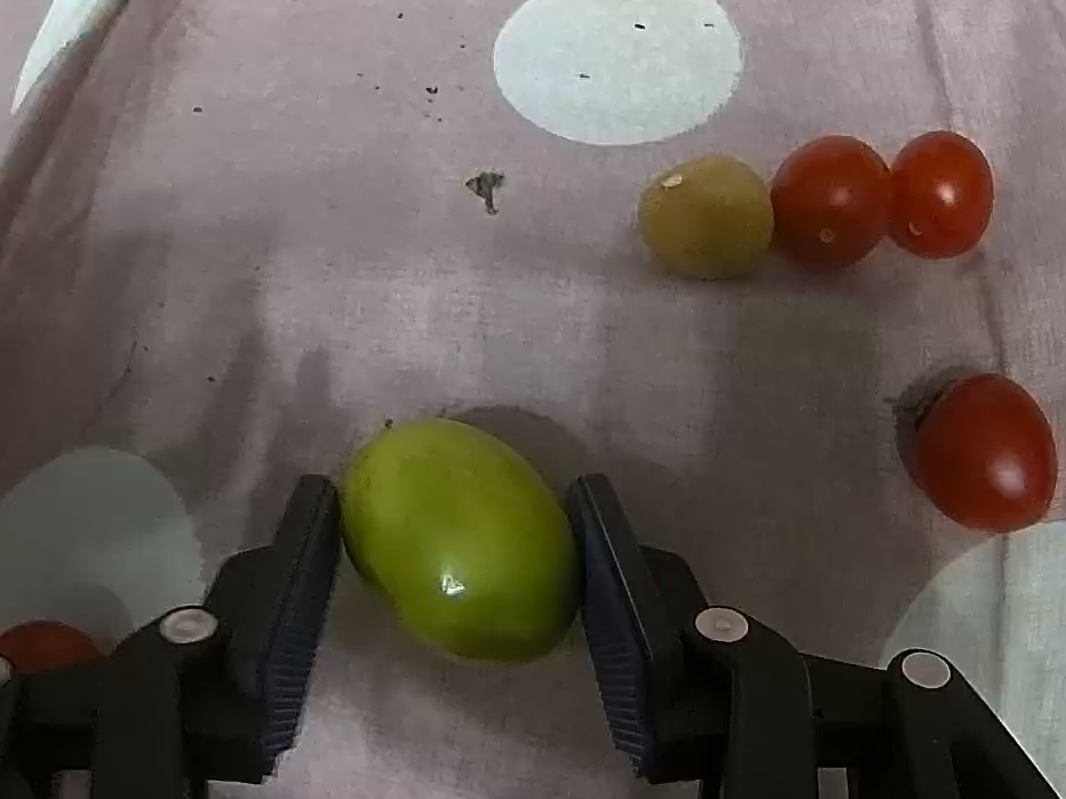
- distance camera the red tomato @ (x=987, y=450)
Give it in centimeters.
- Somewhere near 9.6 cm.
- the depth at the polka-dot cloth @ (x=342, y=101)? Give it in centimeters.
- Its depth is about 18.8 cm.
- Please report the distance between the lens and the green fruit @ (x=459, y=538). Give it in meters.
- I'd estimate 0.100 m.
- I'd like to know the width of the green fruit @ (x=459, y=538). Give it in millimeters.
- It's about 32 mm across.
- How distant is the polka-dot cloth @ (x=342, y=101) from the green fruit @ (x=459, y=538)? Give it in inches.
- Estimated: 5.2 in.
